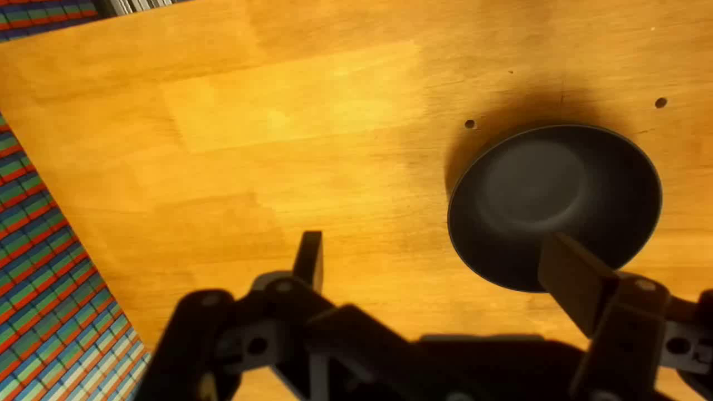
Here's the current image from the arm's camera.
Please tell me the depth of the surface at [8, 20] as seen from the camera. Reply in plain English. The surface at [8, 20] sits about 73.5 cm away.
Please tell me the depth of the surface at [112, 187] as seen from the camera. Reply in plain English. The surface at [112, 187] sits about 51.2 cm away.
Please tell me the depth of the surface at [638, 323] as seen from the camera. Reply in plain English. The surface at [638, 323] sits about 9.1 cm away.
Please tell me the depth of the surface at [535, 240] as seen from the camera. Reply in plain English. The surface at [535, 240] sits about 43.2 cm away.
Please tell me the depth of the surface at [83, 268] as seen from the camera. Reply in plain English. The surface at [83, 268] sits about 86.6 cm away.
